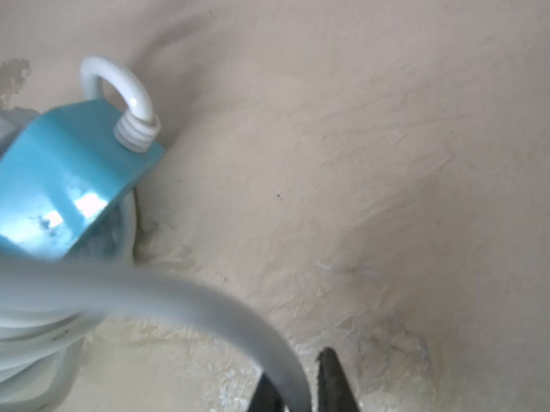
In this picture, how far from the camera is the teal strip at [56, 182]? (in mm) Roughly 111 millimetres.
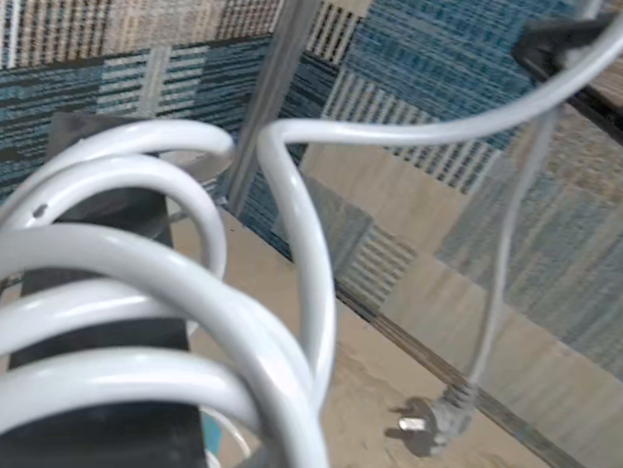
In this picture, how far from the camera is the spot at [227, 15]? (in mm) Roughly 711 millimetres.
